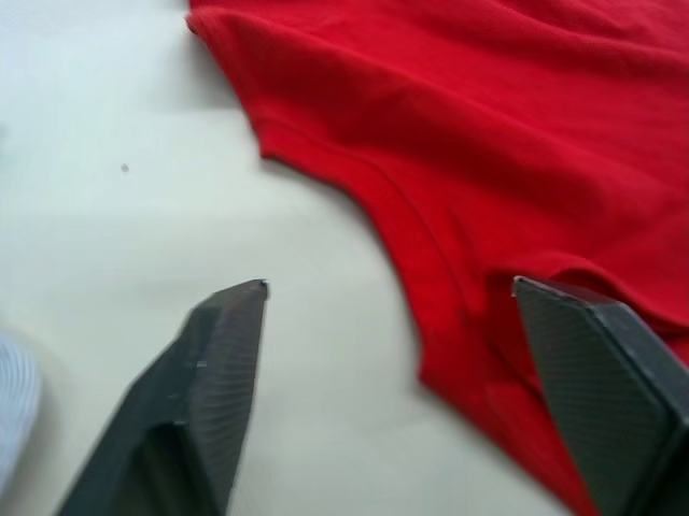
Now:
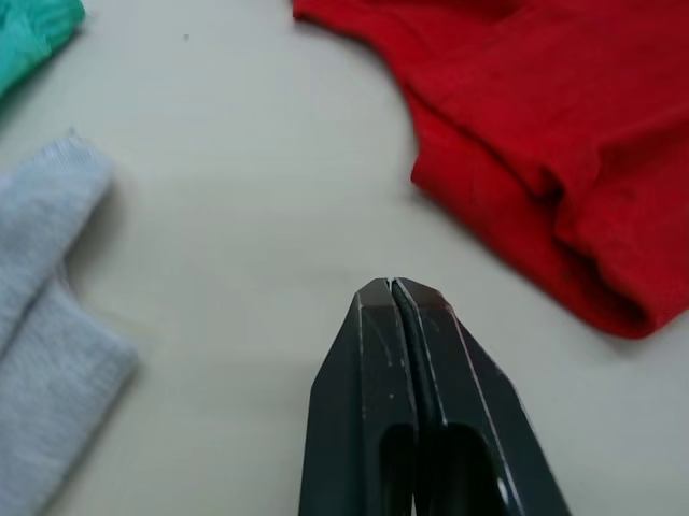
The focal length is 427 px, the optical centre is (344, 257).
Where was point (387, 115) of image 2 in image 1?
[360, 307]
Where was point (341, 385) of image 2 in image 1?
on the gripper
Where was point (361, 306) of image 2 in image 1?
on the gripper
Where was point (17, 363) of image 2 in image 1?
out of view
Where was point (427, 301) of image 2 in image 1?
on the gripper
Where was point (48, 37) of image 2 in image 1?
out of view
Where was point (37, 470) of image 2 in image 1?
out of view
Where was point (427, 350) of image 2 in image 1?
on the gripper
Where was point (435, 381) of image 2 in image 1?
on the gripper
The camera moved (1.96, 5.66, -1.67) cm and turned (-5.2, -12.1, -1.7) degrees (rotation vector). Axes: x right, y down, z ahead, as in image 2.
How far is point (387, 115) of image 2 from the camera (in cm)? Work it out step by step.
Same point in image 1: (360, 307)
Lens distortion: small
Corrected for the turn = (360, 307) rotated by (5.2, 12.1, 1.7) degrees = (451, 271)
Parallax in y = 271 − 115 = 156 px
Pixels from centre = 271 − 257 = 14 px
Depth = (focal length × move down − pixels from centre × move ahead) / parallax = (427 × 5.66 − 14 × (-1.67)) / 156 = (2416.82 − (-23.38)) / 156 = 2440.2 / 156 = 15.6 cm
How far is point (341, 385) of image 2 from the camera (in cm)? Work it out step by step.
Same point in image 1: it moves with the camera, so can't triangulate
Estimated depth ≈ 6.1 cm
